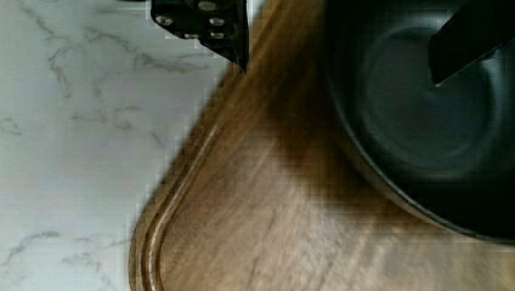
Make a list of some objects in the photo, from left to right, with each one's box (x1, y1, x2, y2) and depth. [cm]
- wooden cutting board: [129, 0, 515, 291], 21.5 cm
- black bowl: [323, 0, 515, 242], 22.5 cm

